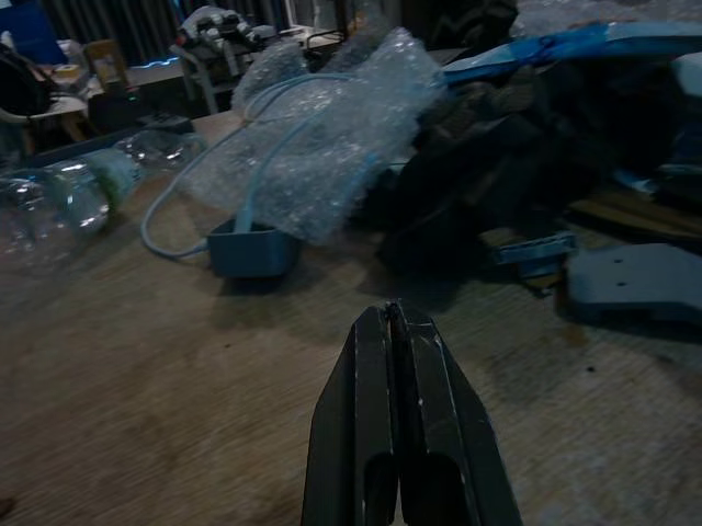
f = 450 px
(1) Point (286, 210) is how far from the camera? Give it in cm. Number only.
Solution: 23.3
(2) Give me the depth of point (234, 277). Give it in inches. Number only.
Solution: 10.2
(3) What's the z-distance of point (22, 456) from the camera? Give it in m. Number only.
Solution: 0.174
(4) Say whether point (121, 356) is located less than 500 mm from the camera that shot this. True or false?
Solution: true
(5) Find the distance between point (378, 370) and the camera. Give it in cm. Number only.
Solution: 7.8
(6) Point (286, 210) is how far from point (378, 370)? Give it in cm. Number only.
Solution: 16.6
